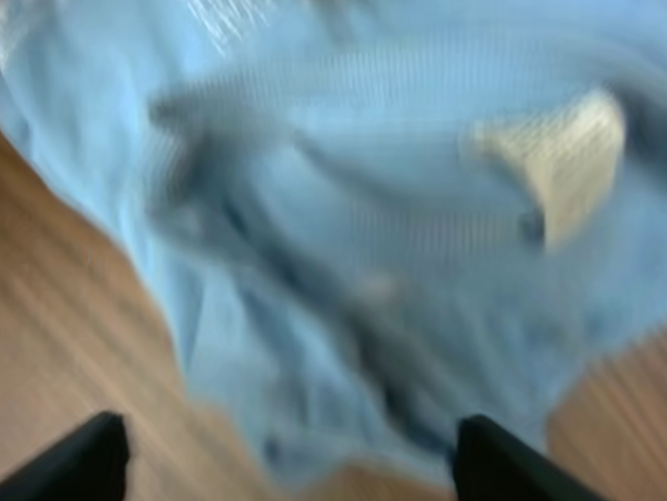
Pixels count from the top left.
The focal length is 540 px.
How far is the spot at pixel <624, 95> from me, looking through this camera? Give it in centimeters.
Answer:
It's about 18.6 cm away.
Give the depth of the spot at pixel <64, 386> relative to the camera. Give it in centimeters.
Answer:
About 21.6 cm.
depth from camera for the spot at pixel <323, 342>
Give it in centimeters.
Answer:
20.0 cm or so.
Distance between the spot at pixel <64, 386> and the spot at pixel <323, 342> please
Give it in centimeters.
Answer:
Best guess: 11.2 cm.
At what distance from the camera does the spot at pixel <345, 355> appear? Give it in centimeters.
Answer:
It's about 19.9 cm away.
